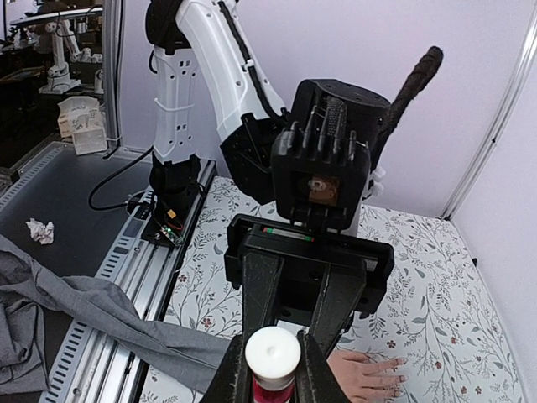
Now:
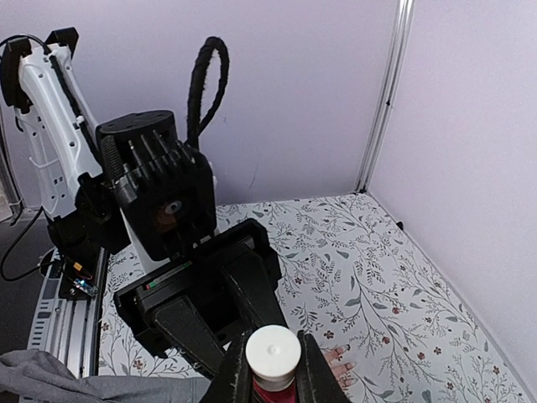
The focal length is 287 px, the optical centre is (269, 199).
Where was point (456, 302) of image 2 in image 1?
[506, 351]
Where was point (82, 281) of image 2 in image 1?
[169, 229]
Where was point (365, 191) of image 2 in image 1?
[449, 219]
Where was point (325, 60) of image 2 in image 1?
[448, 83]
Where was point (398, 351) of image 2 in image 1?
[446, 379]
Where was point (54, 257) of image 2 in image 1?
[144, 199]
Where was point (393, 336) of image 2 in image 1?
[445, 363]
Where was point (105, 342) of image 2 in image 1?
[178, 292]
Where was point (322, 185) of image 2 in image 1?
[413, 202]
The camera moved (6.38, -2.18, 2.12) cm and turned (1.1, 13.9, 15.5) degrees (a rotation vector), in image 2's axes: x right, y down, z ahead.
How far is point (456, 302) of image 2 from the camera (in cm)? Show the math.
Same point in image 1: (506, 351)
Lens distortion: too large to triangulate
Depth by eye: about 50.2 cm
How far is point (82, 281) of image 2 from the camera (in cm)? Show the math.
Same point in image 1: (169, 229)
Lens distortion: too large to triangulate
Depth by eye: about 43.6 cm
